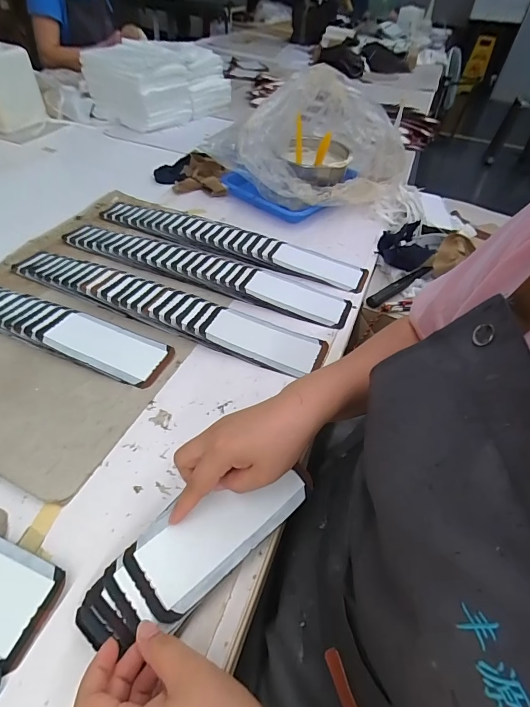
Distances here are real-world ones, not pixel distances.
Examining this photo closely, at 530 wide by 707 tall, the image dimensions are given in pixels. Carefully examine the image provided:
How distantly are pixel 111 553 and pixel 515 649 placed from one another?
0.293 m

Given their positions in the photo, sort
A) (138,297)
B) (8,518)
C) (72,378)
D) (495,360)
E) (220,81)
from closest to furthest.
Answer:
(495,360) → (8,518) → (72,378) → (138,297) → (220,81)

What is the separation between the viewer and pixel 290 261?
25.06 inches

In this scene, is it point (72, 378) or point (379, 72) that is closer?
point (72, 378)

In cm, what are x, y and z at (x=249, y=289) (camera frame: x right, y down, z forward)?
(-2.3, -9.5, 56.3)

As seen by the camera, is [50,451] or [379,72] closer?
[50,451]

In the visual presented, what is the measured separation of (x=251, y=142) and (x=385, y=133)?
28.5 centimetres

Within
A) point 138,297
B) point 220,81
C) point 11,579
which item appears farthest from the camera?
point 220,81

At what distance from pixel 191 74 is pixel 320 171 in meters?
0.689

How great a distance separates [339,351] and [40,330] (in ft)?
1.282

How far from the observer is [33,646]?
279mm

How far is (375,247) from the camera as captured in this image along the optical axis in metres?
0.702

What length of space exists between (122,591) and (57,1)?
6.309 ft

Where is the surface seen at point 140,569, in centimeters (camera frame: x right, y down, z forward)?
(-9.9, 17.1, 29.9)

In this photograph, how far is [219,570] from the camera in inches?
11.96

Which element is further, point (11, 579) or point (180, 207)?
point (180, 207)

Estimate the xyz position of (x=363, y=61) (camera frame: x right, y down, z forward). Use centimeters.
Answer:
(48.2, -142.3, 183.8)

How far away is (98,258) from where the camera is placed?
0.627m

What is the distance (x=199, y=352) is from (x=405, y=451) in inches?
12.43

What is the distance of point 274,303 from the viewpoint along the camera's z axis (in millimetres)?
561

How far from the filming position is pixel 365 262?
67.2 cm

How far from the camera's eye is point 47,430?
39.9 cm

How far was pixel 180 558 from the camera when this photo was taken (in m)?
0.305
